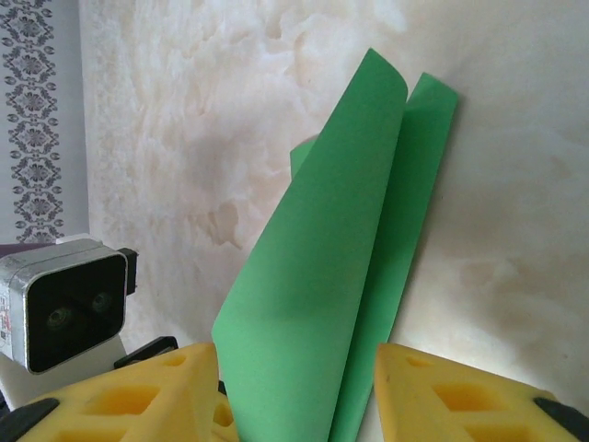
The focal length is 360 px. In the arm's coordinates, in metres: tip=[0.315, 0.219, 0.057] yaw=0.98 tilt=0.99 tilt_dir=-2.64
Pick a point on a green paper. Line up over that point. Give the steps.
Green paper: at (304, 250)
Spot straight below the gripper: (348, 345)
Offset right in the image ≈ 0.001 m
Offset up in the image ≈ 0.029 m
Image right, in the arm's axes = (cos(yaw), sin(yaw)) = (cos(0.98), sin(0.98)) = (0.557, 0.830)
Image up, in the arm's axes = (-sin(yaw), cos(yaw)) = (-0.830, 0.557)
Move = offset right * image right + offset up * image up = 0.001 * (0.557, 0.830) + 0.029 * (-0.830, 0.557) = (-0.024, 0.017) m
Goal = tip + move = (0.315, 0.219) + (-0.024, 0.017) = (0.291, 0.236) m
Length of the move = sqrt((-0.024)^2 + 0.017^2) = 0.029 m
Lined up to begin with (within 0.02 m)? 0.029 >= 0.02, so no
